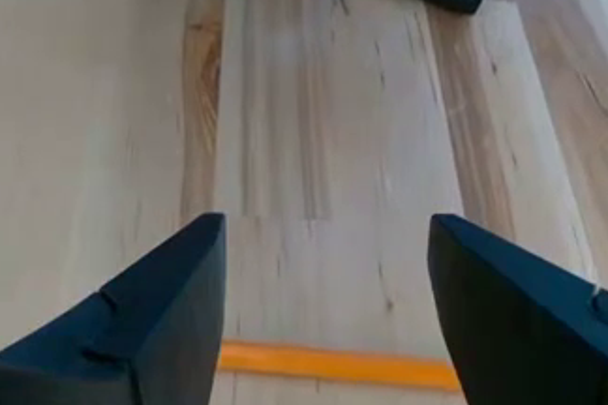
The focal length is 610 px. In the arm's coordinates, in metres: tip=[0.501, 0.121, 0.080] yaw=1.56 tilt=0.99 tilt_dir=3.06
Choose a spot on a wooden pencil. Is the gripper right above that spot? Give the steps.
Wooden pencil: pixel (333, 362)
Spot straight below the gripper: (286, 362)
Error right in the picture ≈ 0.013 m
Error up in the picture ≈ 0.001 m
Picture right, in the arm's axes = (cos(yaw), sin(yaw)) = (cos(1.56), sin(1.56)) = (0.011, 1.000)
Picture up, in the arm's axes = (-sin(yaw), cos(yaw)) = (-1.000, 0.011)
Move = error right × picture right + error up × picture up = 0.013 × (0.011, 1.000) + 0.001 × (-1.000, 0.011) = (-0.001, 0.013) m
Target = tip + move = (0.501, 0.121) + (-0.001, 0.013) = (0.500, 0.134) m
Distance to move = √((-0.001)² + 0.013²) = 0.013 m
Lined up (within 0.02 m)? 0.013 < 0.02, so yes
